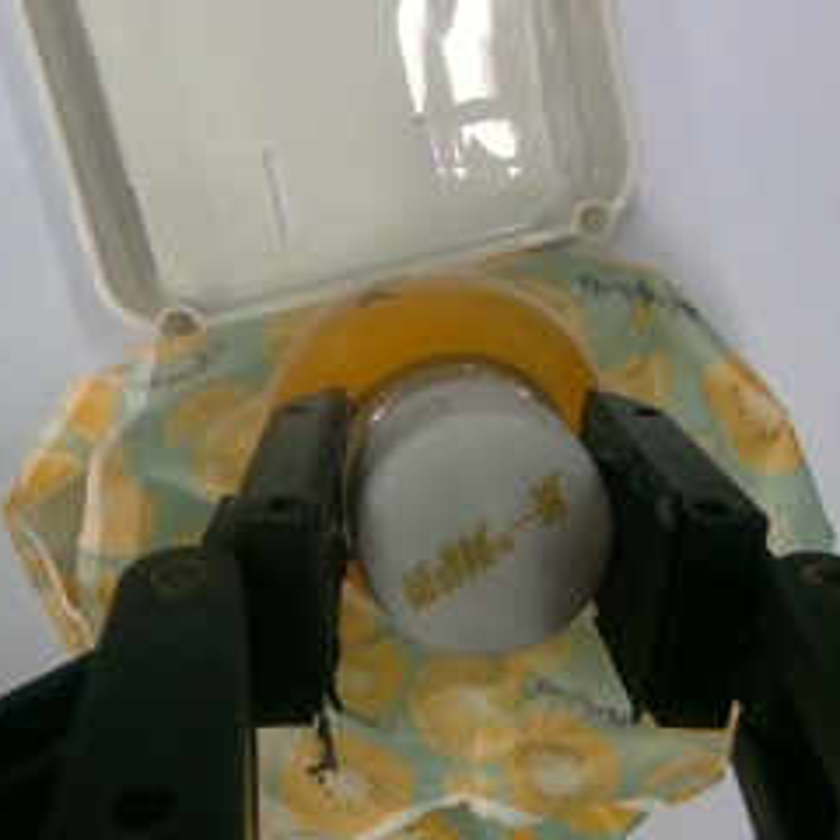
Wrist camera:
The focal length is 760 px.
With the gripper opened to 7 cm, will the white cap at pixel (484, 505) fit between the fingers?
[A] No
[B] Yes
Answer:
B
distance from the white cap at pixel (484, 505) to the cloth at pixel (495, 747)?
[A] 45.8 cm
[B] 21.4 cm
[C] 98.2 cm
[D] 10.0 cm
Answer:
B
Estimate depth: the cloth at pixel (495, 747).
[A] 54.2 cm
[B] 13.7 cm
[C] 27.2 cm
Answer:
C
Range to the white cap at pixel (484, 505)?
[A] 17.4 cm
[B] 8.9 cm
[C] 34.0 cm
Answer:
B
